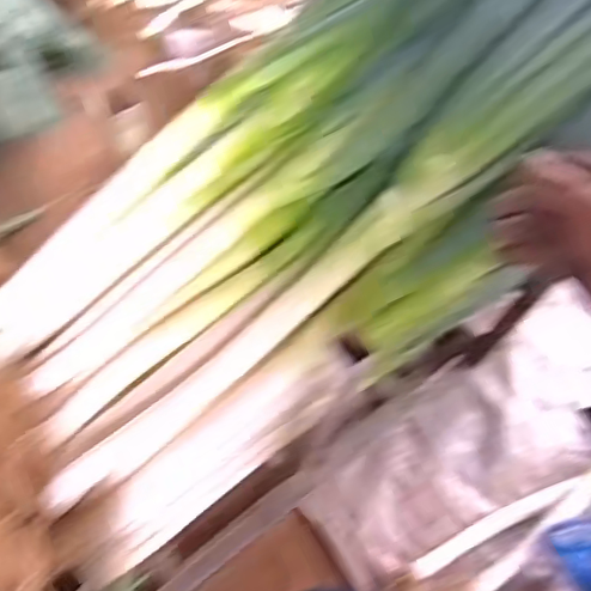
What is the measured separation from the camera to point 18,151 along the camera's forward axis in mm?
1003

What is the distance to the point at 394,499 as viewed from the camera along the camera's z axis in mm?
835

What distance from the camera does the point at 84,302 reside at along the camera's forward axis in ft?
1.843

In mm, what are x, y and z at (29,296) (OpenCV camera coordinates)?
(-225, 2, 547)

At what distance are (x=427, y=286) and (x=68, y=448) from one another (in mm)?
308

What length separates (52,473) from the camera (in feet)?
1.571

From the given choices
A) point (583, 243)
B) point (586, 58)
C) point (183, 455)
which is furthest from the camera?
point (586, 58)

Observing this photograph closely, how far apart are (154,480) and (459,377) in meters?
0.515

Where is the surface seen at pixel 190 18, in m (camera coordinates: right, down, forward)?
(-0.200, -0.501, 1.263)

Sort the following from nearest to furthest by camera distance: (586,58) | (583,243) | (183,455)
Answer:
(583,243) < (183,455) < (586,58)

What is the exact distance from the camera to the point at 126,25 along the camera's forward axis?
1.228 metres

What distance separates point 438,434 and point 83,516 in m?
0.527

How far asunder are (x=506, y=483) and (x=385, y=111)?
0.526 metres

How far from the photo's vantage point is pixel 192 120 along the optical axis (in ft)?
1.925

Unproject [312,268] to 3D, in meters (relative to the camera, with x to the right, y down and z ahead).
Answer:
(0.010, -0.019, 0.528)

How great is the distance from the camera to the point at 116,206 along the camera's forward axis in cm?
57.0

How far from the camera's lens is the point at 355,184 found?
58.3cm

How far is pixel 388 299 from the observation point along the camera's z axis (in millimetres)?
536

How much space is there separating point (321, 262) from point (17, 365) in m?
0.255

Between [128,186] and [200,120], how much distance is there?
0.084 meters

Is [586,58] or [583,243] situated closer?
[583,243]

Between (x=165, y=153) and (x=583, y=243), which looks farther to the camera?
(x=165, y=153)
